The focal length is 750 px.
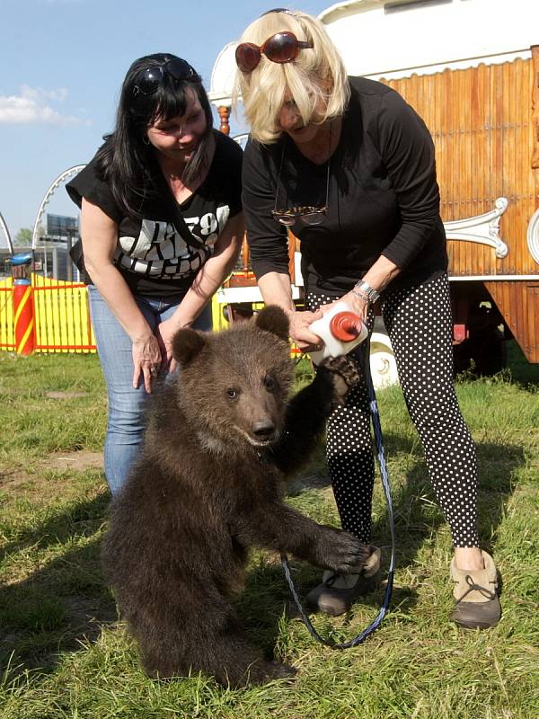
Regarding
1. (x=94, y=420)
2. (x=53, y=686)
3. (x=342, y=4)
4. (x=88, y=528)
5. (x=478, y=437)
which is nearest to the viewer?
(x=53, y=686)

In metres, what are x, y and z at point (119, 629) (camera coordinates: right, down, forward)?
(-0.70, 1.26, 3.50)

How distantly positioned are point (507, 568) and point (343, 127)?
234 centimetres

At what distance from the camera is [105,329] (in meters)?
3.93

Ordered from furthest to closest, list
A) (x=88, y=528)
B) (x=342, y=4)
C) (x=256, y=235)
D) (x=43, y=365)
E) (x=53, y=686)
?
(x=43, y=365)
(x=342, y=4)
(x=88, y=528)
(x=256, y=235)
(x=53, y=686)

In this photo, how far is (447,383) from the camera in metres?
3.54

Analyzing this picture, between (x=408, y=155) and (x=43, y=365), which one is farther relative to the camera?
(x=43, y=365)

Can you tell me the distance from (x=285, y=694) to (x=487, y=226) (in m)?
6.71

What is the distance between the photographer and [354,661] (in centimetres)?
315

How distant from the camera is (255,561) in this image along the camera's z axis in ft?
13.9

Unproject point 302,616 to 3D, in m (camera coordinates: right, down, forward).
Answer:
(0.15, 1.15, 3.35)

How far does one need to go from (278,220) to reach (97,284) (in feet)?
3.17

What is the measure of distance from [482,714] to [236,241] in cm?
253

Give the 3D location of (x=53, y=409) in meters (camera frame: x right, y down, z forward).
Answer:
(-2.53, 0.58, 8.80)

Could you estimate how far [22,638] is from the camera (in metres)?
3.50

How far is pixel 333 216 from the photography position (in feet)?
10.9

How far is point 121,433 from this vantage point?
152 inches

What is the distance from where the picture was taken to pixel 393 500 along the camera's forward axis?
502 centimetres

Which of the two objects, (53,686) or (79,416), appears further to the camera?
(79,416)

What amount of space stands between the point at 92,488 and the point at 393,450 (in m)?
2.40

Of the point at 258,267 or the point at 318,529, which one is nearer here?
the point at 318,529

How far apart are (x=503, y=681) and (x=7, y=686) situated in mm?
1943

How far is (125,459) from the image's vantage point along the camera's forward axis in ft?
12.7
